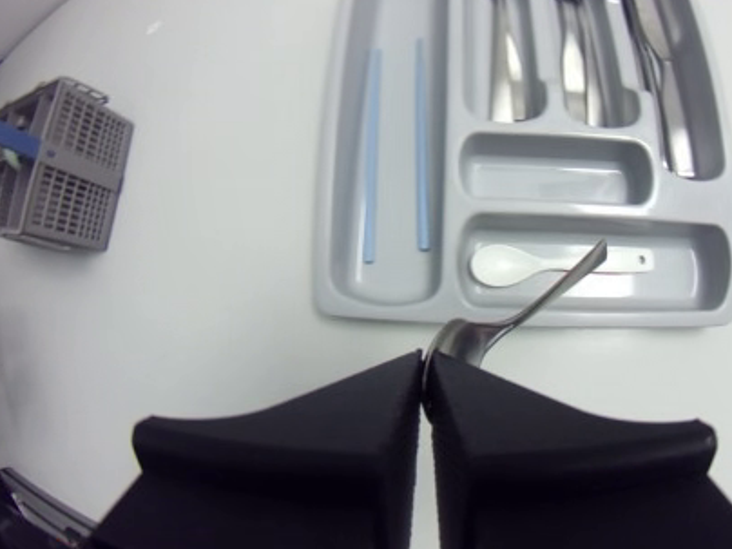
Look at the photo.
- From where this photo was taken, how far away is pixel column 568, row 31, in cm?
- 26.2 cm.
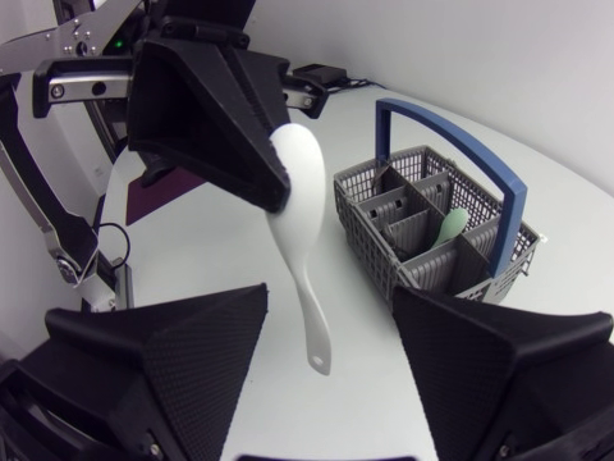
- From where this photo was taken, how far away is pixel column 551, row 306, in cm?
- 27.4 cm.
